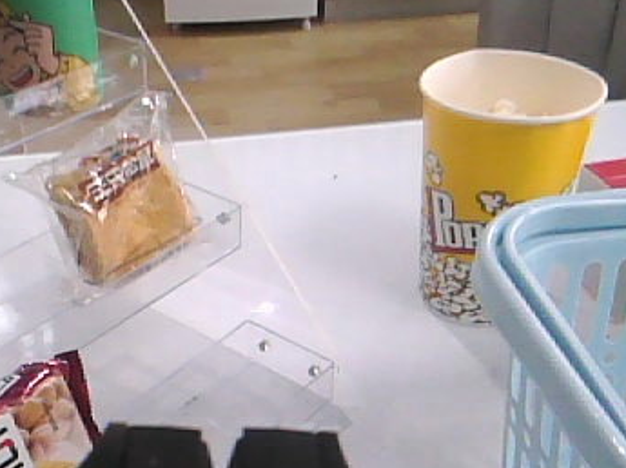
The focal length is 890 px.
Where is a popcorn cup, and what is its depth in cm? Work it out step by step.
Location: (550, 95)
Edges: (431, 309), (526, 50)
Apparent size = sqrt((526 - 431)^2 + (309 - 50)^2) = 276 px
Real size: about 20.0 cm
Distance = focal length * real size / apparent size = 890 * 20.0 / 276 = 64.5 cm
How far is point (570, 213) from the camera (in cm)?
44.9
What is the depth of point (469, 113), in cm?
56.6
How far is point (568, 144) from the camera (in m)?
0.572
